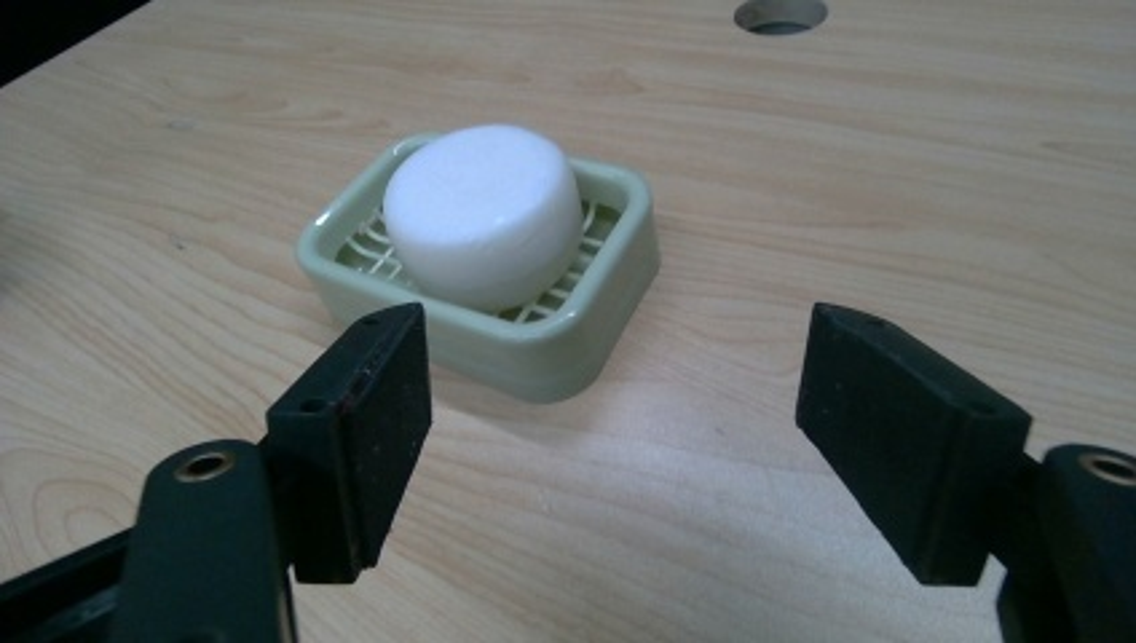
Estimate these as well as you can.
**Confirm or deny: the soap is wider than 30 mm.**
Yes

**How long would a straight line from the dish at (609, 288) to the soap at (483, 212) be? Tell me briefly.**
Estimated: 46 mm.

